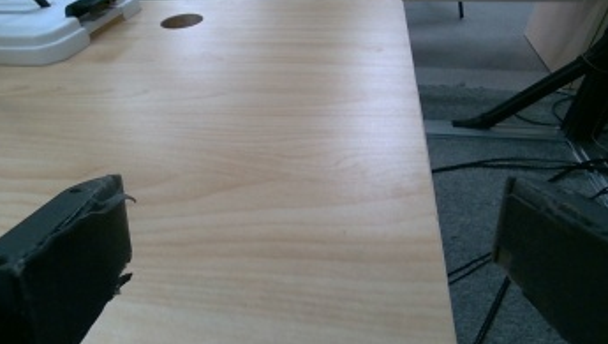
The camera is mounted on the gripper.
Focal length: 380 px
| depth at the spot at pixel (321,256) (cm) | 18.0 |
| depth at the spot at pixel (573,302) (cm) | 7.3 |
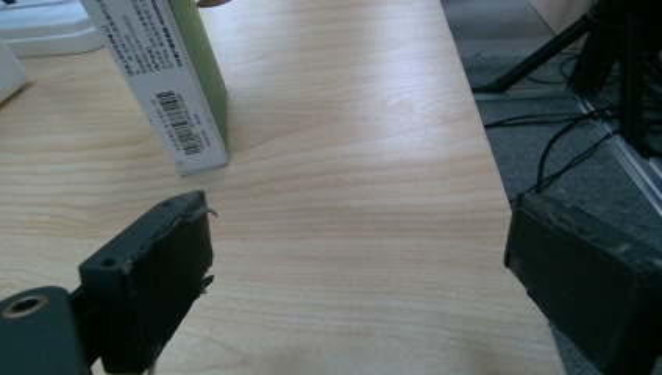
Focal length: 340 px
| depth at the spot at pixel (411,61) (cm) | 24.3 |
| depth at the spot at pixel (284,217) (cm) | 15.8 |
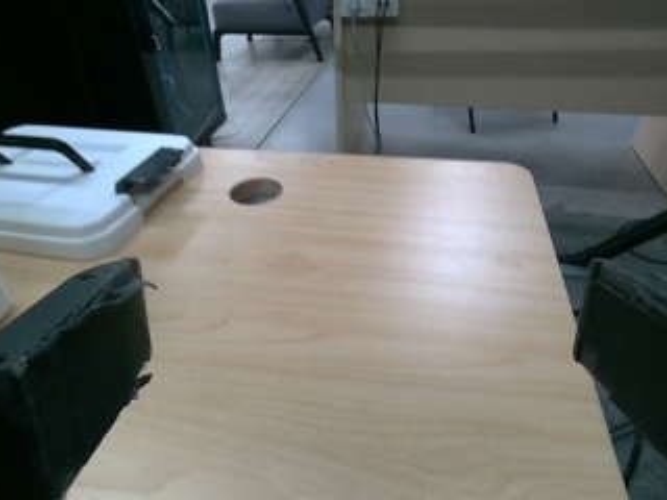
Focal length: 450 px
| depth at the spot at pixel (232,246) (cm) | 35.3 |
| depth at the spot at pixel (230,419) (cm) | 23.4 |
